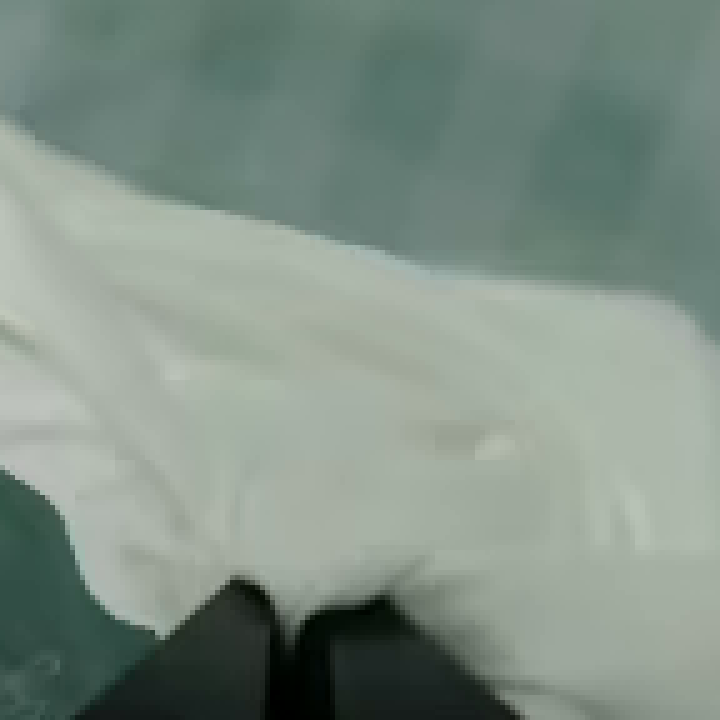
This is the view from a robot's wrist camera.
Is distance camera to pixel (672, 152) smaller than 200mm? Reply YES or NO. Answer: NO
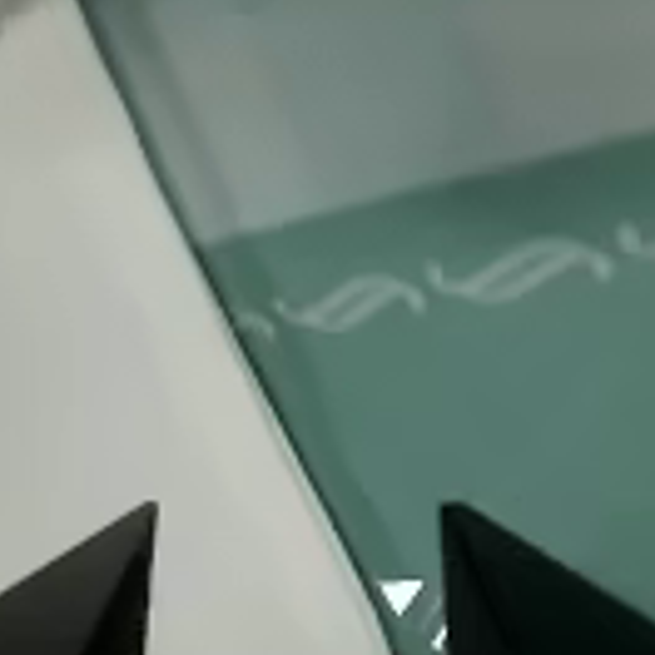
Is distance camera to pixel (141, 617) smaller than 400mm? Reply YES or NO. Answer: YES
